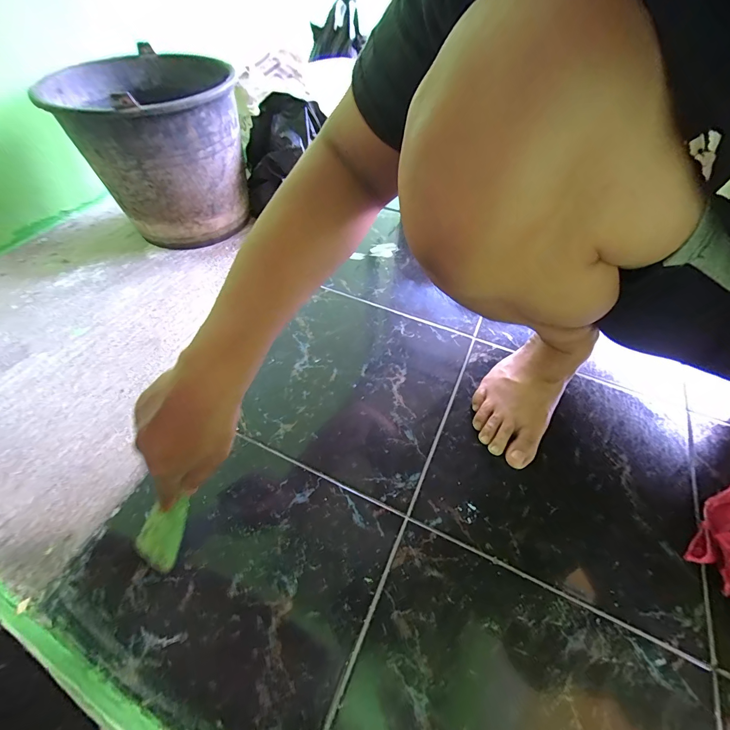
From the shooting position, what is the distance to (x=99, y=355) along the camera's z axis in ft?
1.719

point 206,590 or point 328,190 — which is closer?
point 328,190

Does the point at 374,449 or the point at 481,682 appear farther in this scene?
the point at 374,449

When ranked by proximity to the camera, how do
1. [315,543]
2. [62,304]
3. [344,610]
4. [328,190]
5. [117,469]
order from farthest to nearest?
[62,304]
[117,469]
[315,543]
[344,610]
[328,190]

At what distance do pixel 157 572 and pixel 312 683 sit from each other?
185 millimetres

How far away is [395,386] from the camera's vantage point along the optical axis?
0.493 m

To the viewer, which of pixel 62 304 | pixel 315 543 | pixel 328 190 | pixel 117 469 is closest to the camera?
pixel 328 190

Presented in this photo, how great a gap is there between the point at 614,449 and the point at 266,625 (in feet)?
1.486

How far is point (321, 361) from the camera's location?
1.702ft

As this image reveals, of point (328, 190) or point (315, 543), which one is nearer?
point (328, 190)

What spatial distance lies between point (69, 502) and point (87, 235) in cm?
60.6

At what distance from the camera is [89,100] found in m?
0.630

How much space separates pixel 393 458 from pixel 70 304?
2.016 feet

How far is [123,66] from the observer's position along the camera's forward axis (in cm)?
62.9

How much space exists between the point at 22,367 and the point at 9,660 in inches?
15.54

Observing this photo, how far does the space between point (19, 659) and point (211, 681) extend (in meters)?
0.157

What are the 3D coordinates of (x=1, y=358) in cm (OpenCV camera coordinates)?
(-55.0, -0.9, 52.0)

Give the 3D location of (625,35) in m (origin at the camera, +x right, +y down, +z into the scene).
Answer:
(0.092, -0.117, 0.122)

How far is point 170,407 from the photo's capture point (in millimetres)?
256

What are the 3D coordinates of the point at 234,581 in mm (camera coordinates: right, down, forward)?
(-132, 218, 347)

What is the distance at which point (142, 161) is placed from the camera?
21.02 inches

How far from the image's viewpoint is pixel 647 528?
1.257 ft

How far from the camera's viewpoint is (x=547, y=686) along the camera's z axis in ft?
0.996
